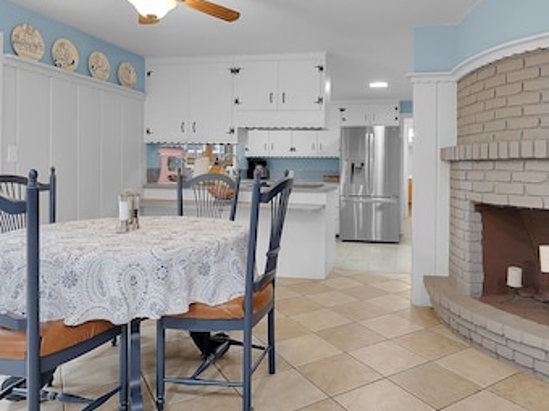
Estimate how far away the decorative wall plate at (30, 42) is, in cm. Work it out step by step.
Edge pixels: (27, 23), (27, 58)
True size ≈ 26.6 cm
Size in the image = 58 − 23 = 35 px
Focal length ≈ 430 px
Depth = focal length × true size ÷ size in the image = 430 × 26.6 ÷ 35 = 326.8 cm
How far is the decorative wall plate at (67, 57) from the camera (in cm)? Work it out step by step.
Edge pixels: (65, 38), (65, 70)
True size ≈ 26.9 cm
Size in the image = 70 − 38 = 32 px
Depth = focal length × true size ÷ size in the image = 430 × 26.9 ÷ 32 = 361.5 cm
